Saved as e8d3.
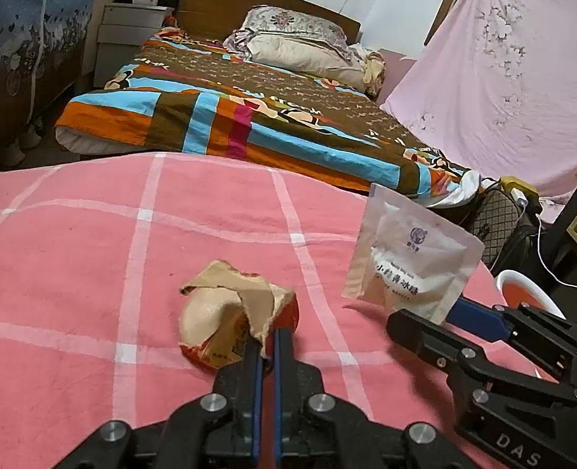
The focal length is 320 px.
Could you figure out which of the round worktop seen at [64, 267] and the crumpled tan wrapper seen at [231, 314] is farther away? The round worktop lies farther out.
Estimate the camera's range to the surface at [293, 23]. Approximately 179.2 cm.
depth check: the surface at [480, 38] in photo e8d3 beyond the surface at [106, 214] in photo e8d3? Yes
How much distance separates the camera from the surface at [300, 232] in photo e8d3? Its depth is about 23.2 cm.
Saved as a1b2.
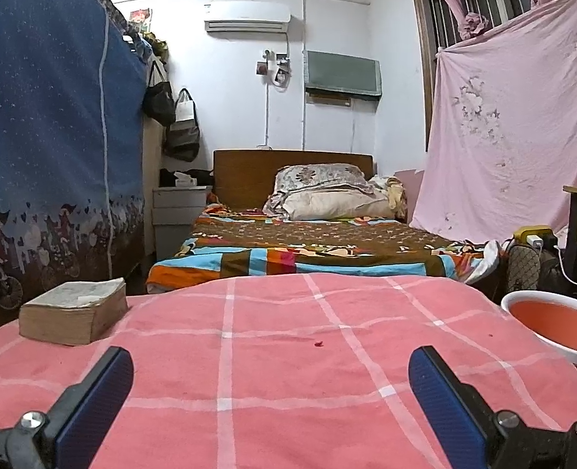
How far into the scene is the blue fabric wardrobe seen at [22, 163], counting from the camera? The camera is 65.0 cm from the blue fabric wardrobe seen at [22, 163].
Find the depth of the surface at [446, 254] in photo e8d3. The camera is 13.5 cm from the surface at [446, 254] in photo e8d3.
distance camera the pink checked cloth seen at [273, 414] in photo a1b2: The pink checked cloth seen at [273, 414] in photo a1b2 sits about 16.7 cm away.
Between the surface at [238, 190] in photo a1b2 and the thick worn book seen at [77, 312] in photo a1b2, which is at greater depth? The surface at [238, 190] in photo a1b2 is further away.
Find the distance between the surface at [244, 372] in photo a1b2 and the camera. It's roughly 20.9 cm from the lens.
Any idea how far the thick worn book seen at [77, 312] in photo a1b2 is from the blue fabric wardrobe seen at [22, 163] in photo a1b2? Around 73.5 cm.
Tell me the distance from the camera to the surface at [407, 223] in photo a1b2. Roughly 227.4 cm.
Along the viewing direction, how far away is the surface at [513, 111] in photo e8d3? It's about 108.7 cm away.
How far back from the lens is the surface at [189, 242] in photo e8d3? 18.7 cm.
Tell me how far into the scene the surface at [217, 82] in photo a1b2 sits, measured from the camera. Roughly 261.4 cm.
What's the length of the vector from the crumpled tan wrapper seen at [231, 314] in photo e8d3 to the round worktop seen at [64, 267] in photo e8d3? 9.9 cm
